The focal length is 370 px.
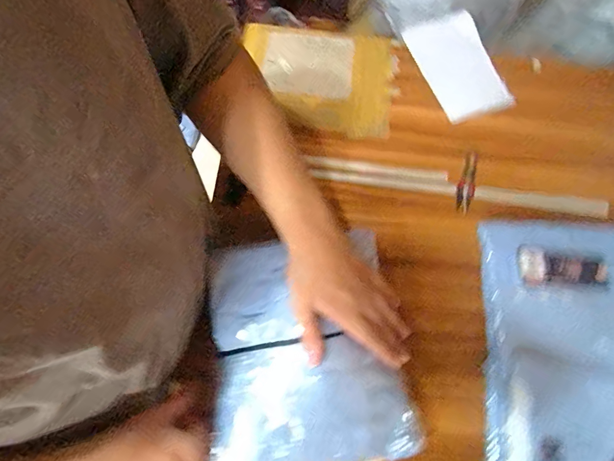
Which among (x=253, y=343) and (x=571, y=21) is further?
(x=571, y=21)

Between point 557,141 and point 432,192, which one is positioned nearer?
point 432,192

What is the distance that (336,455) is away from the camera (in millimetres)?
373

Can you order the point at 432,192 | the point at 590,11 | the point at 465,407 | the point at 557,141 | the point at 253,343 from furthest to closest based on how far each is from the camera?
the point at 590,11
the point at 557,141
the point at 432,192
the point at 465,407
the point at 253,343

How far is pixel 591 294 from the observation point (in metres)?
0.479

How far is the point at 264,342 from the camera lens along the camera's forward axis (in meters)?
0.412

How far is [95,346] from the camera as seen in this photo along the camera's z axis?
0.271 m

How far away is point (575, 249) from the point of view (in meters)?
0.503

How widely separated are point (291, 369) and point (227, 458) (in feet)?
0.356

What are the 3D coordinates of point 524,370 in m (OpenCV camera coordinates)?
(0.268, 0.172, 0.451)

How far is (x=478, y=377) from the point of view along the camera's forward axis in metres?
0.487

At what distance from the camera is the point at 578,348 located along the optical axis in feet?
1.472

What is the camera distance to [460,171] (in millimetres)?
592

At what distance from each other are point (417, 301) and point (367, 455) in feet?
0.742

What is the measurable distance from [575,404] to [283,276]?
364 mm

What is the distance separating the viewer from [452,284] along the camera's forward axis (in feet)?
1.716

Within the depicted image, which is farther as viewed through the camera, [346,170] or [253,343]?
[346,170]

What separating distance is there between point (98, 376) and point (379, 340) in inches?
10.71

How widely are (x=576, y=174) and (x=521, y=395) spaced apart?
0.392 metres

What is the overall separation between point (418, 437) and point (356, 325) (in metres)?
0.130

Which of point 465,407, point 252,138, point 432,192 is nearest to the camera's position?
point 252,138

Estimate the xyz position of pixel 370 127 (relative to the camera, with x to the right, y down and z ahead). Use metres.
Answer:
(0.107, -0.173, 0.616)

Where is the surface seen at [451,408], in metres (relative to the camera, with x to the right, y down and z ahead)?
(0.190, 0.234, 0.482)
